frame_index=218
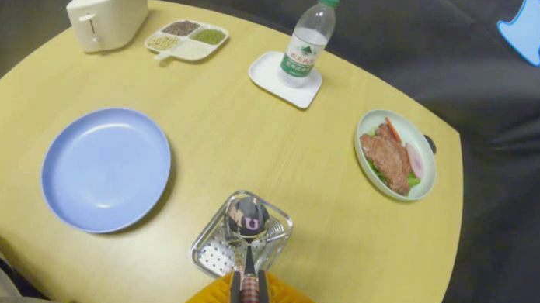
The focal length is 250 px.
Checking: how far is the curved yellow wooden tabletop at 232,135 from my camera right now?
approximately 16.2 inches
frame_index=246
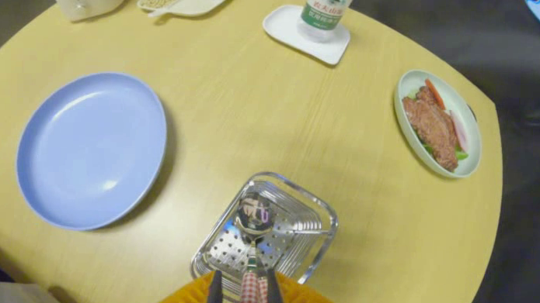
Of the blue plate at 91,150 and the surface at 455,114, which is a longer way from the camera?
the surface at 455,114
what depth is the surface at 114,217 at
approximately 8.4 inches
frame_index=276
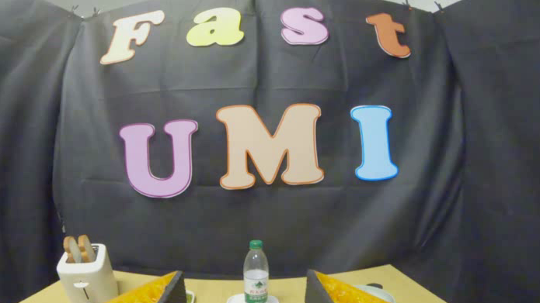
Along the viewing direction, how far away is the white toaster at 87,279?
approximately 15.8 inches
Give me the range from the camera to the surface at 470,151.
approximately 30.5 inches
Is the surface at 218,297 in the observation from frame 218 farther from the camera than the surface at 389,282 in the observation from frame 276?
no
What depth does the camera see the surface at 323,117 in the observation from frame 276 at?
approximately 33.5 inches
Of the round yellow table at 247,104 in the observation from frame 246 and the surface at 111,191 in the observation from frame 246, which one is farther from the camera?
the round yellow table at 247,104 in the observation from frame 246
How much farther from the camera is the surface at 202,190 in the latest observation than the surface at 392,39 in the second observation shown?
15.1 inches
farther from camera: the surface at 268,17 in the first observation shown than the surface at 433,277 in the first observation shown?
yes
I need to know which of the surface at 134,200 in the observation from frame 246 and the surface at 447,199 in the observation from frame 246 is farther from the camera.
the surface at 447,199 in the observation from frame 246
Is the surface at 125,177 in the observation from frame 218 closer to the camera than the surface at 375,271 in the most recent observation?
yes
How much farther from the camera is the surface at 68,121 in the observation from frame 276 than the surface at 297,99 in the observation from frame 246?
19.6 inches
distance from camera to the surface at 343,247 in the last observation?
approximately 31.8 inches
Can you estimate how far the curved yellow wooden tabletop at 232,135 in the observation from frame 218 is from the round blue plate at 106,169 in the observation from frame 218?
approximately 8.3 inches
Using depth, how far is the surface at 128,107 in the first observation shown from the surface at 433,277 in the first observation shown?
approximately 26.7 inches
